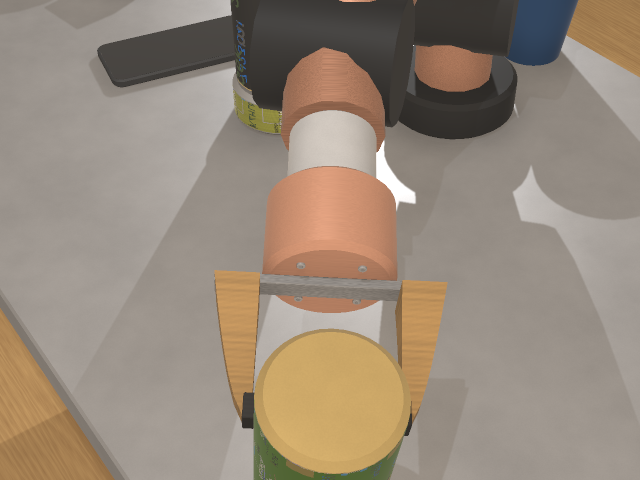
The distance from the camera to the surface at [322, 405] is 46.4 cm.
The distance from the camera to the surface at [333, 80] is 60.9 cm.
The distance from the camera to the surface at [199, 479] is 59.8 cm.
